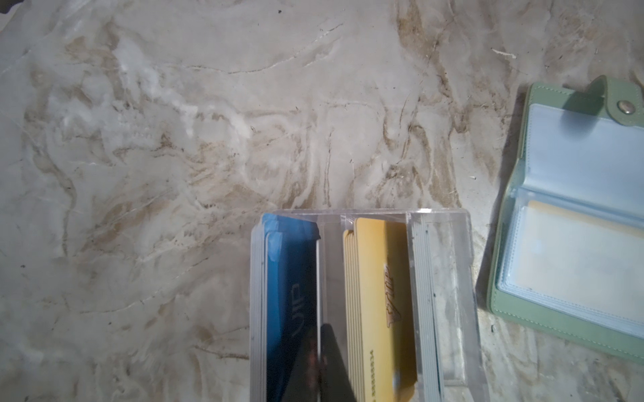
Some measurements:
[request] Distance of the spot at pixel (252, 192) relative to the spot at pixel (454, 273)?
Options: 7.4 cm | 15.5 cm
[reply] 15.5 cm
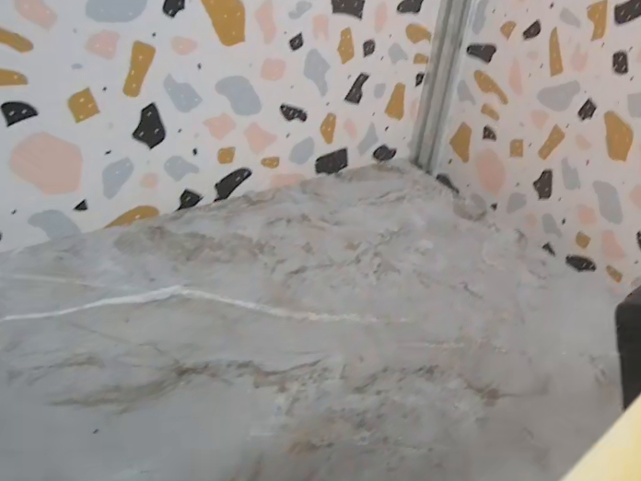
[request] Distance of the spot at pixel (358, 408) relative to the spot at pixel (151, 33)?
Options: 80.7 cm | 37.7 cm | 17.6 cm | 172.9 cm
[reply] 37.7 cm
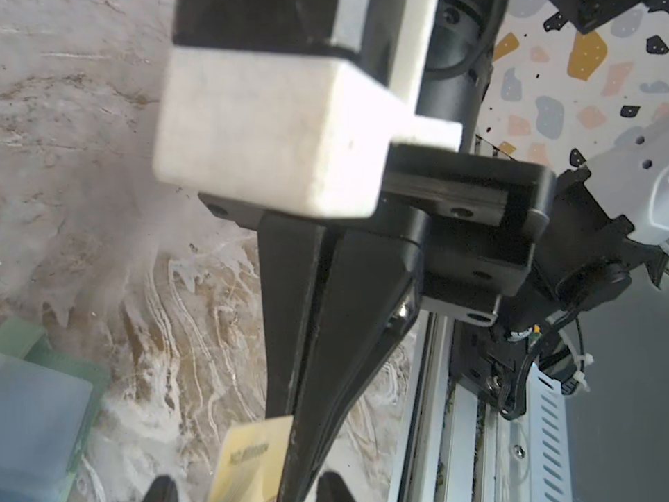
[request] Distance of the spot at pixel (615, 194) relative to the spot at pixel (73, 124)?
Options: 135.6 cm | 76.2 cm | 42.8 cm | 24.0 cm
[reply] 42.8 cm
